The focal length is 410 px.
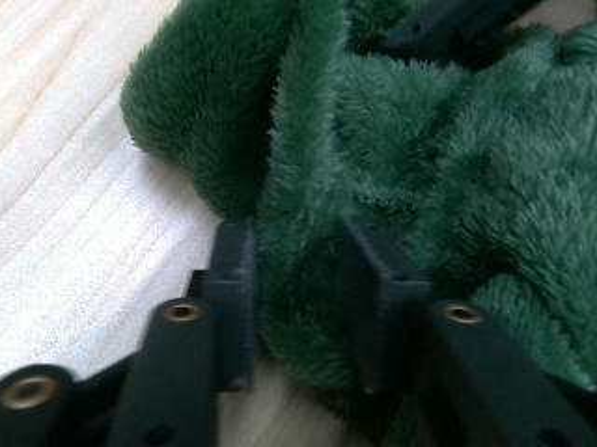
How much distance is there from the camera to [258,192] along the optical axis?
0.314 ft

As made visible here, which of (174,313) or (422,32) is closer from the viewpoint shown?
(174,313)

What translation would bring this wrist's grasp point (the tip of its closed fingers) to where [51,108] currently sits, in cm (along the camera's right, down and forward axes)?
(-7.4, -4.1, 0.2)

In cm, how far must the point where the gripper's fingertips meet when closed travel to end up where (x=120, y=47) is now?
8.7

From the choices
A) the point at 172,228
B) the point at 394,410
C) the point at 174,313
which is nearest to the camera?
the point at 174,313

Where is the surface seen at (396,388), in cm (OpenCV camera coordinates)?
(1.8, 3.0, 7.6)

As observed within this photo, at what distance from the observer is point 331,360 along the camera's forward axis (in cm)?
8.6

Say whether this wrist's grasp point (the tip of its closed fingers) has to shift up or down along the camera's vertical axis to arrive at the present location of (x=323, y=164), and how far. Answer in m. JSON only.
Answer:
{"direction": "up", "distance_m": 0.019}

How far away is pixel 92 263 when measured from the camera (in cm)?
10.5

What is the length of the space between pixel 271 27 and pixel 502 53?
0.194 ft

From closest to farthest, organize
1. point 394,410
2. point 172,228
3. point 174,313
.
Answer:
point 174,313
point 394,410
point 172,228

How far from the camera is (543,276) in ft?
0.252

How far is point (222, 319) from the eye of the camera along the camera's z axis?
0.069m

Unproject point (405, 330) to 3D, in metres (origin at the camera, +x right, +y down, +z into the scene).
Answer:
(0.019, 0.019, 0.073)

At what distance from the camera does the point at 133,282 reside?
0.106 m

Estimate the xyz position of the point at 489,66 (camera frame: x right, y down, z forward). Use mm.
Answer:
(44, -37, 98)

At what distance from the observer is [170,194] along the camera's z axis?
0.377 ft

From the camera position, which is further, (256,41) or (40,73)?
(40,73)

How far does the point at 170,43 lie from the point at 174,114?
0.047 ft

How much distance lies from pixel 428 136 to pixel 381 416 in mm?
64

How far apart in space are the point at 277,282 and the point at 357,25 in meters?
0.078

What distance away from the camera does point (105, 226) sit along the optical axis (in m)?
0.109

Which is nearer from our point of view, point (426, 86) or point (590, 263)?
point (590, 263)

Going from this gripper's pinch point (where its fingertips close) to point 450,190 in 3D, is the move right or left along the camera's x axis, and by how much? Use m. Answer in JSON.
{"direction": "right", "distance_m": 0.033}

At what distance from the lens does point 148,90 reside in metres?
0.085

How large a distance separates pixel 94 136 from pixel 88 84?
0.061 feet
